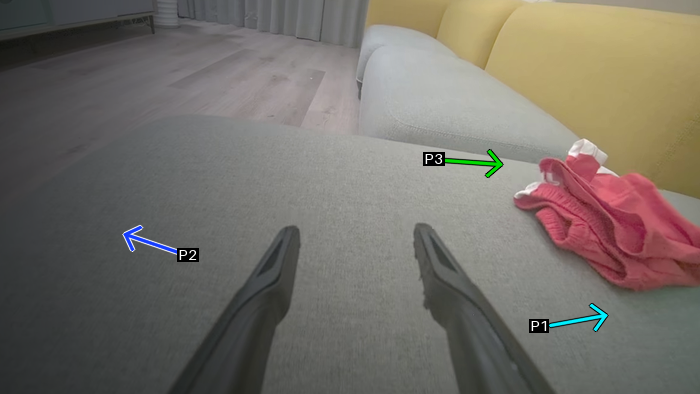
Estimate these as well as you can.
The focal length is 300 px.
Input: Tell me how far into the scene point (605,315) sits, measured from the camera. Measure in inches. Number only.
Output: 8.8
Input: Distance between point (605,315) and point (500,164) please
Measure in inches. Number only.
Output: 10.0
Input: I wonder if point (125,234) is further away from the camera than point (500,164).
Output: No
